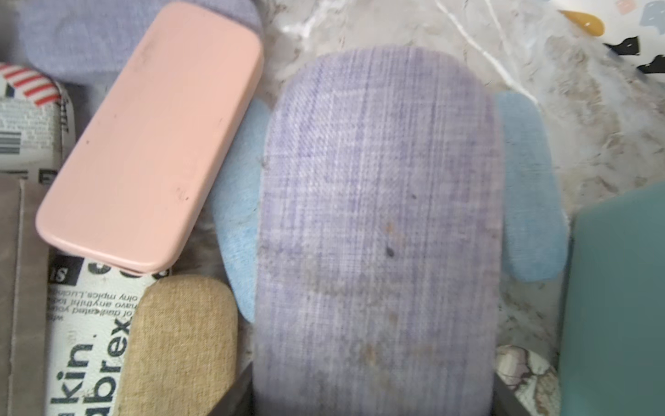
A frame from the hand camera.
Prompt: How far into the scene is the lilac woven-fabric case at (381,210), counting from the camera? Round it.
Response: Depth: 7 centimeters.

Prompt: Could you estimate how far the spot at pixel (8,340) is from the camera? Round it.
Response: The depth is 17 centimeters.

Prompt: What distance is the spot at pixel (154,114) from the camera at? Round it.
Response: About 20 centimeters.

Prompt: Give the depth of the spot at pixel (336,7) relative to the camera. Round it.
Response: 29 centimeters, roughly.

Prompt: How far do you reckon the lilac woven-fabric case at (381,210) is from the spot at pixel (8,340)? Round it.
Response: Around 21 centimeters, point to point.

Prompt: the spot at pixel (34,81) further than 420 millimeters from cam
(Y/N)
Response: N

